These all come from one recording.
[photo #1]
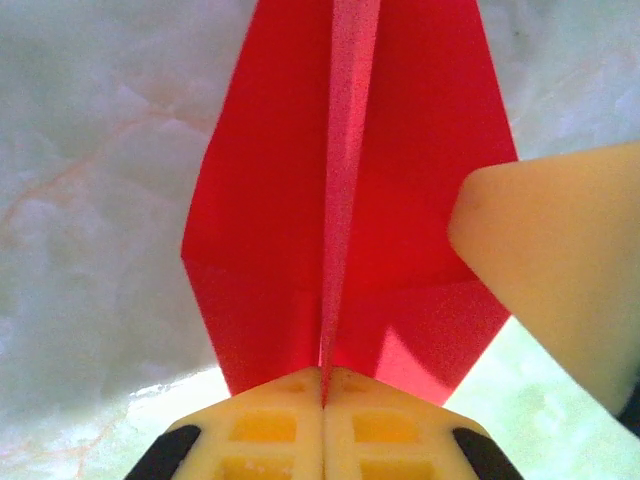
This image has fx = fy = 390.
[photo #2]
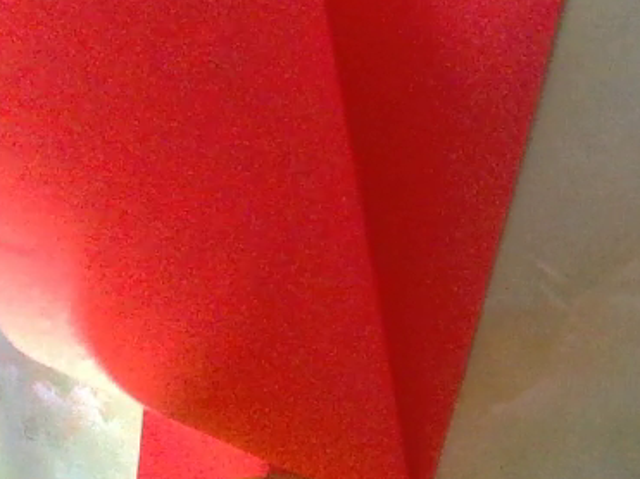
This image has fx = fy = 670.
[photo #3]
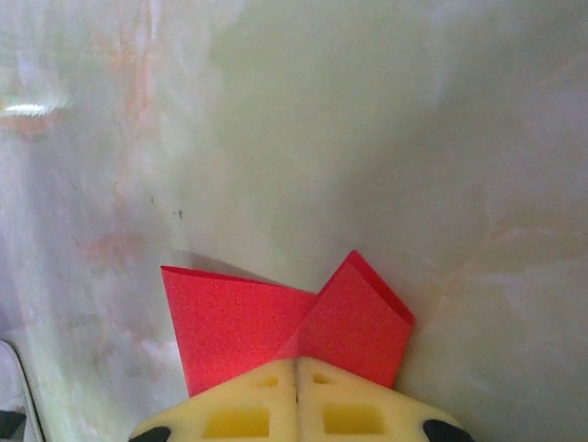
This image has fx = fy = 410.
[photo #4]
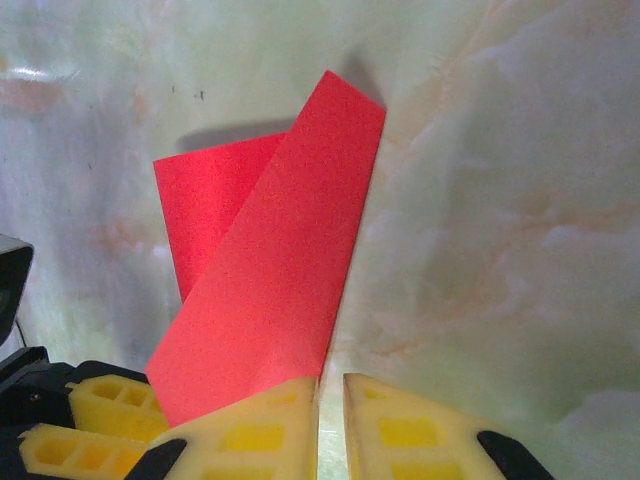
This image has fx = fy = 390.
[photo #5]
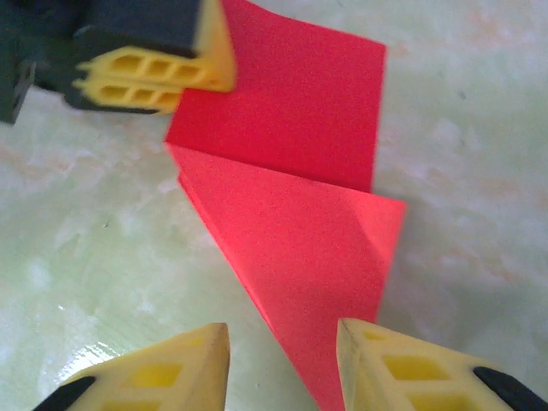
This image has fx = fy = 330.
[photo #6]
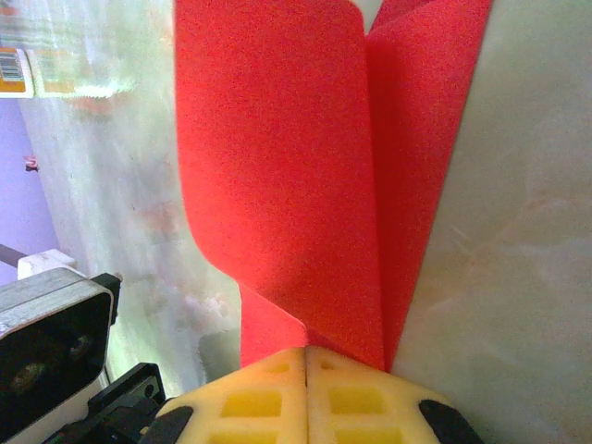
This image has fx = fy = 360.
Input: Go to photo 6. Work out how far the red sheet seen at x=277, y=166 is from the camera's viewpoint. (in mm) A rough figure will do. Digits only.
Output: 68
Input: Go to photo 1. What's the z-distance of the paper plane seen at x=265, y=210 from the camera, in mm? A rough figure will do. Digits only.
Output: 97
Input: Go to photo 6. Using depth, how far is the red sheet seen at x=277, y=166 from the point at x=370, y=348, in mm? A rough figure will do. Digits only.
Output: 43
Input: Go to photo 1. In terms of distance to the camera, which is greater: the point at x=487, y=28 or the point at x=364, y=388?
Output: point at x=487, y=28
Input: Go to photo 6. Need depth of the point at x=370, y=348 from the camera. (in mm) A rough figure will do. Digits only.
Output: 76
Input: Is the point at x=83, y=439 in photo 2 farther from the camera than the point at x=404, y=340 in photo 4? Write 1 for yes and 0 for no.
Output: 1
